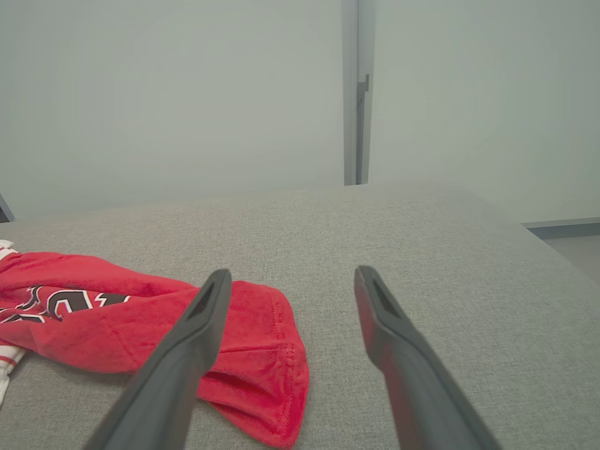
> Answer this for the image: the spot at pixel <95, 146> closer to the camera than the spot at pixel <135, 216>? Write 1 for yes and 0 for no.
0
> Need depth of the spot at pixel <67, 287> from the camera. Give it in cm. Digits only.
25.7
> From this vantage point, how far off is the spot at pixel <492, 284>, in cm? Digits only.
29.1
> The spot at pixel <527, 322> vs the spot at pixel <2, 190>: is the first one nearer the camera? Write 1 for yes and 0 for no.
1
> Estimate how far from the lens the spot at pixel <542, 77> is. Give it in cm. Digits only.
75.2
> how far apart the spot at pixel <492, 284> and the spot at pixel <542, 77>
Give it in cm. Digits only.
72.1
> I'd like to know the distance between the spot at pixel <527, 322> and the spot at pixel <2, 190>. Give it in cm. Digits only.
117.1
